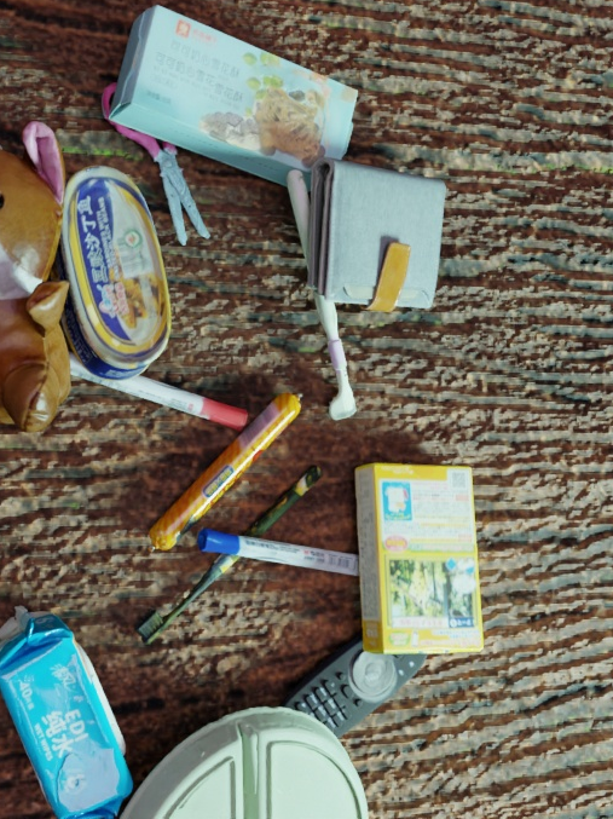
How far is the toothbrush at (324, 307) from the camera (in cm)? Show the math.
Edges: (298, 170), (345, 419)
Actual size across the line of sight ≈ 18.8 cm
Size in pixels = √((345 − 298)² + (419 − 170)²) = 253 px
Focal length ≈ 1110 px
Depth = focal length × actual size ÷ size in pixels = 1110 × 18.8 ÷ 253 = 82.5 cm
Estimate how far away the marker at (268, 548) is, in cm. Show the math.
Edges: (197, 538), (358, 565)
Actual size across the line of sight ≈ 12.1 cm
Size in pixels = √((358 − 197)² + (565 − 538)²) = 163 px
Depth = focal length × actual size ÷ size in pixels = 1110 × 12.1 ÷ 163 = 82.4 cm
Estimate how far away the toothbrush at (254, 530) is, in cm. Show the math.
Edges: (141, 638), (321, 470)
Actual size across the line of sight ≈ 18.3 cm
Size in pixels = √((321 − 141)² + (638 − 470)²) = 246 px
Depth = focal length × actual size ÷ size in pixels = 1110 × 18.3 ÷ 246 = 82.6 cm
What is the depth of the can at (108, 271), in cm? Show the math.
Edges: (101, 165), (123, 379)
Actual size across the line of sight ≈ 15.2 cm
Size in pixels = √((123 − 101)² + (379 − 165)²) = 215 px
Depth = focal length × actual size ÷ size in pixels = 1110 × 15.2 ÷ 215 = 78.5 cm
